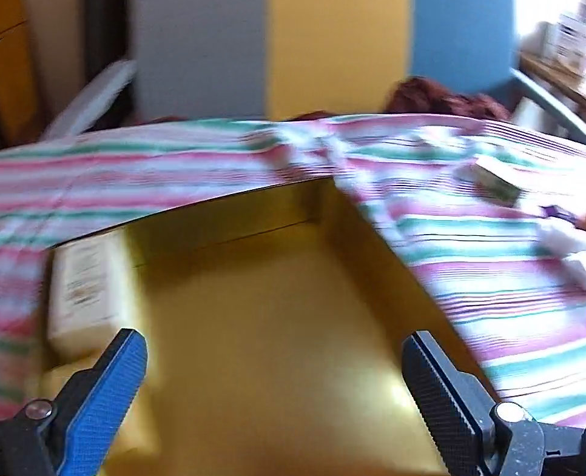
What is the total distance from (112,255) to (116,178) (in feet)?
0.660

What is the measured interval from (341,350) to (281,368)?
0.047m

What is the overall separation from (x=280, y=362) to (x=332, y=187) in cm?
16.5

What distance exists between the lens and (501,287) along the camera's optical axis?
32.1 centimetres

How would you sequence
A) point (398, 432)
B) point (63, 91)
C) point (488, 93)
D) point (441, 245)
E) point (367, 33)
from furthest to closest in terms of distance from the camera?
point (63, 91) > point (488, 93) > point (367, 33) > point (441, 245) > point (398, 432)

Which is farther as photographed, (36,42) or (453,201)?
(36,42)

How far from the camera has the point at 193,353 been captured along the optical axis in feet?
0.878

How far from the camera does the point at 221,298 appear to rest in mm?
307

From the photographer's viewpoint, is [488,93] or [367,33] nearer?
[367,33]

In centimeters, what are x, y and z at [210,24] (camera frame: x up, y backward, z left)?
(55.5, -83.7, 20.9)

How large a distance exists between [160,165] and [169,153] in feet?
0.103

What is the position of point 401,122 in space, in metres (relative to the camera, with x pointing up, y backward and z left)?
(0.186, -0.567, -0.177)

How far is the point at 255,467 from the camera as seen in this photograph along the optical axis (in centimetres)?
20.7

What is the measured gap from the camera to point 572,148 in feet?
1.846

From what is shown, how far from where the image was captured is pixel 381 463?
209 millimetres

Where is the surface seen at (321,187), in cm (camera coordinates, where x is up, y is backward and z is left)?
(4.8, -34.7, -2.7)

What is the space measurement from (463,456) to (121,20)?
1.170 m

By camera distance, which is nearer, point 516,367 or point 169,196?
point 516,367

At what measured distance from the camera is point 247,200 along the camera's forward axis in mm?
331

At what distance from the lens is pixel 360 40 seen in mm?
873

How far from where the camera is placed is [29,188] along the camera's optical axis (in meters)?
0.423

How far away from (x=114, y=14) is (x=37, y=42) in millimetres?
472

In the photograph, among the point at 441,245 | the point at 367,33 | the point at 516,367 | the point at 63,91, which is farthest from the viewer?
the point at 63,91
